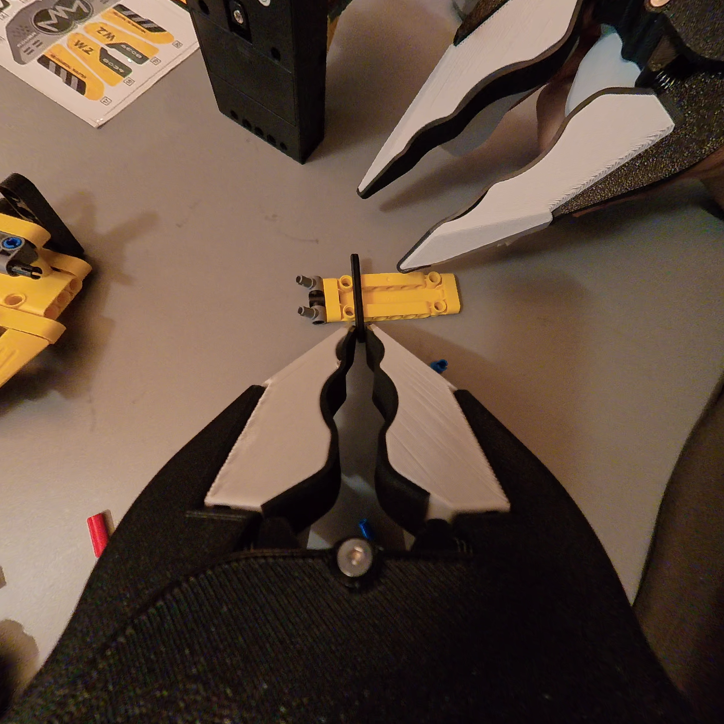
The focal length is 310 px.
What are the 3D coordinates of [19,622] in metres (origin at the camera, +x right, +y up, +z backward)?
(-0.129, -0.098, -0.116)

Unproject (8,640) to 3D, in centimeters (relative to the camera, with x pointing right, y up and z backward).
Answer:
(-13.2, -10.4, -11.5)

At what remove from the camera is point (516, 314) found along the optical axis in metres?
0.18

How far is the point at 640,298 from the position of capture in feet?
0.65

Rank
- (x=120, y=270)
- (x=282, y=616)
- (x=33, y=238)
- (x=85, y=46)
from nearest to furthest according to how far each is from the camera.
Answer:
(x=282, y=616)
(x=33, y=238)
(x=120, y=270)
(x=85, y=46)

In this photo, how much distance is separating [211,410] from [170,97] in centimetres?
18.0

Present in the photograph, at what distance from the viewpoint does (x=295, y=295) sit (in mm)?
162

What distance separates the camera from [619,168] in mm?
109

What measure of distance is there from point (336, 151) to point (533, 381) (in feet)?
0.58

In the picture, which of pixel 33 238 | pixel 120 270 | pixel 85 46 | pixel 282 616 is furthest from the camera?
pixel 85 46

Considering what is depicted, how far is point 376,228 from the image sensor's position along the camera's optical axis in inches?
7.04

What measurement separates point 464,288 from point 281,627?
17.3 centimetres

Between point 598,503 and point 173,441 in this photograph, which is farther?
point 598,503

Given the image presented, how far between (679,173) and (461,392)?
0.11 metres

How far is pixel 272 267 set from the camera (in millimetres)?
164

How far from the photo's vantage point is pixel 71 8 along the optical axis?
0.18m

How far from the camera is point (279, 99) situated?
0.15 meters

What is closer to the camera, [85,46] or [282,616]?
[282,616]

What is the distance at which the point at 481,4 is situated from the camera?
116mm

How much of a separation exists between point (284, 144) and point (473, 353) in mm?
157

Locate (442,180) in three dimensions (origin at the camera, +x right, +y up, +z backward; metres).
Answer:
(0.051, 0.114, -0.193)

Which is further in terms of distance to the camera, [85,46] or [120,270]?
[85,46]
